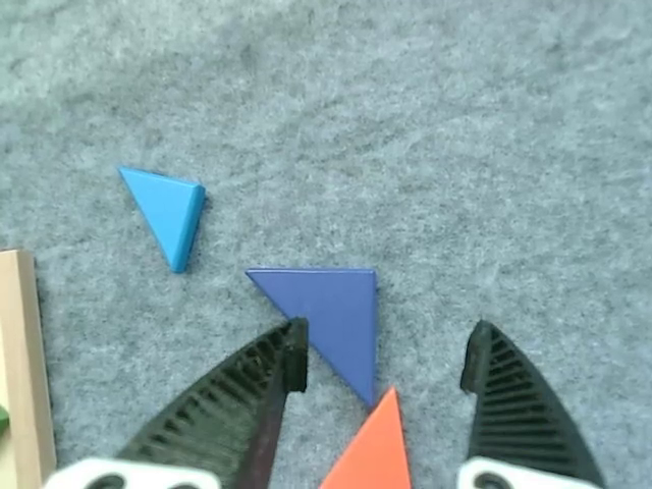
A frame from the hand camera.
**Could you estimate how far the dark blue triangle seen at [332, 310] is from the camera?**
It's roughly 0.160 meters from the lens.

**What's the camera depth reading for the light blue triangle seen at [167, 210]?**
About 0.172 meters.

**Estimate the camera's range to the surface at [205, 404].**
It's 0.090 meters away.

